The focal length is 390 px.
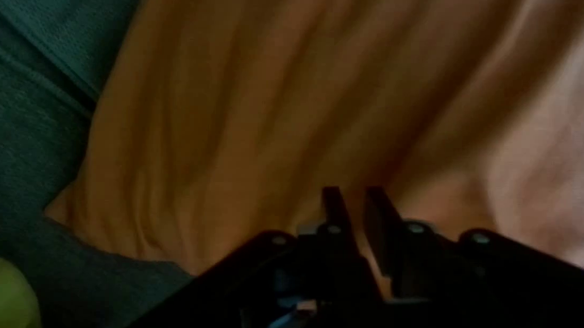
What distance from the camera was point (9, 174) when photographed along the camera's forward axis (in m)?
0.270

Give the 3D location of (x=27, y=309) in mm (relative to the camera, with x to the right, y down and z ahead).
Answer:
(-168, 92, 245)

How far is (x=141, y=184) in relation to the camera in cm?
26.4

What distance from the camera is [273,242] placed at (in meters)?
0.118

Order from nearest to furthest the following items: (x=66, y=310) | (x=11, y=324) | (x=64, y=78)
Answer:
(x=11, y=324) < (x=64, y=78) < (x=66, y=310)

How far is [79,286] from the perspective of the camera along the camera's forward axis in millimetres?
319

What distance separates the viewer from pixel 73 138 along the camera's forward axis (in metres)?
0.286

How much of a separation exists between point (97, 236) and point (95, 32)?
0.483ft

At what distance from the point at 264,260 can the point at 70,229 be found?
0.247m

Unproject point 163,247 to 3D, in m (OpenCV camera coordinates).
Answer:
(-0.089, 0.058, 0.269)

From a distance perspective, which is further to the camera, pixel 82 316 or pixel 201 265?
pixel 82 316

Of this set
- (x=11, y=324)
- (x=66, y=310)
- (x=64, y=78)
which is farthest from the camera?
(x=66, y=310)

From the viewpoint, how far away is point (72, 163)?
11.47 inches

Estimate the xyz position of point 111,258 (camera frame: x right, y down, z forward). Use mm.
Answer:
(-153, 80, 327)

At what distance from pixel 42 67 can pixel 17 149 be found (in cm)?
6.0

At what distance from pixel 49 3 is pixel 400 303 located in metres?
0.277

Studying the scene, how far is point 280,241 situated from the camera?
0.119 meters

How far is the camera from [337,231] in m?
0.127

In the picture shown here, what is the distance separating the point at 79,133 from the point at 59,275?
11.8 centimetres

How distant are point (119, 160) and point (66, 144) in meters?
0.048

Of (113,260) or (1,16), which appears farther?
(113,260)

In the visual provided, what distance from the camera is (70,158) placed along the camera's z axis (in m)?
0.290

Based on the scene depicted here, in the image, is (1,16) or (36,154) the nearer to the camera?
(1,16)
